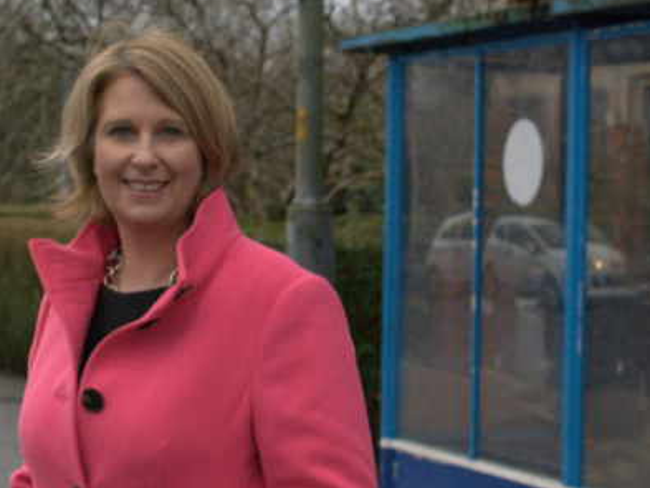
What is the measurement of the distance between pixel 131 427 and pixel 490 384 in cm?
409

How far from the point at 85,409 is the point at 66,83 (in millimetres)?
14267

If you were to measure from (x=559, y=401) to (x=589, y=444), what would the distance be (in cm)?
29

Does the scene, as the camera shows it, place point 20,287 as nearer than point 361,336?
No

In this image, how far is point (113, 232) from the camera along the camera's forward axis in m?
2.66

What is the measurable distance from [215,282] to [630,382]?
340cm

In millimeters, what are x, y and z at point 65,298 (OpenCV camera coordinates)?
(-442, 93, 2506)

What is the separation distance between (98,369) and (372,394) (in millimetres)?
8275

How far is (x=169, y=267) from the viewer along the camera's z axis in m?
2.53

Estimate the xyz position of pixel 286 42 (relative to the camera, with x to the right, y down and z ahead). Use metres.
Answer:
(-0.38, -2.02, 14.48)

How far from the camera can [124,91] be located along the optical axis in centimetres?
246

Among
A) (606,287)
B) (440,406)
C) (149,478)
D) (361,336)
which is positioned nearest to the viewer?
(149,478)

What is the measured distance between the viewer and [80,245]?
2596 millimetres

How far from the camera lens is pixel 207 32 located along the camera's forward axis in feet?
44.6

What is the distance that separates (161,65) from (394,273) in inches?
173

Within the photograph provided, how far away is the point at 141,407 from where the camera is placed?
2329mm

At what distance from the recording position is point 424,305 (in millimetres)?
6662

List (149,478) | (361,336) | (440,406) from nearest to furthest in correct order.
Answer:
1. (149,478)
2. (440,406)
3. (361,336)

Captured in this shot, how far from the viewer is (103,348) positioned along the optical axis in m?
2.40

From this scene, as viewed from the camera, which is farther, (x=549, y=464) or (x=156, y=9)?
(x=156, y=9)

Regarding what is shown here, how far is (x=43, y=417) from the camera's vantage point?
8.06 feet

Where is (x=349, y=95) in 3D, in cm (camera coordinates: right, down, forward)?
(21, -128, 1242)

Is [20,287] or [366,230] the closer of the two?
[366,230]
